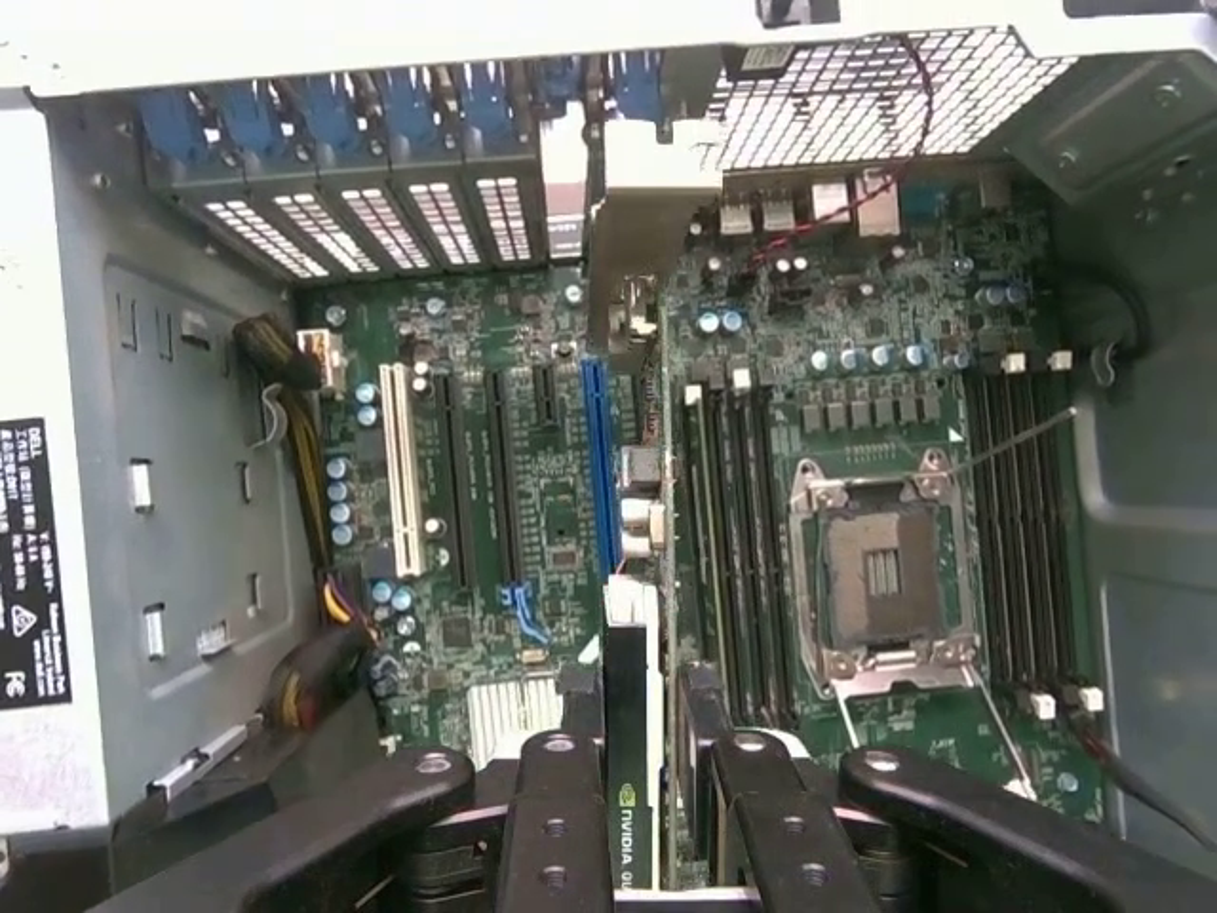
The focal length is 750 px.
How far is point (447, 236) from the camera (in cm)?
26.8
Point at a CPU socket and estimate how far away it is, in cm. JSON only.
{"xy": [885, 619], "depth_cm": 31.6}
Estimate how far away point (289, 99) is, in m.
0.195
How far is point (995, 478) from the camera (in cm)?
32.1
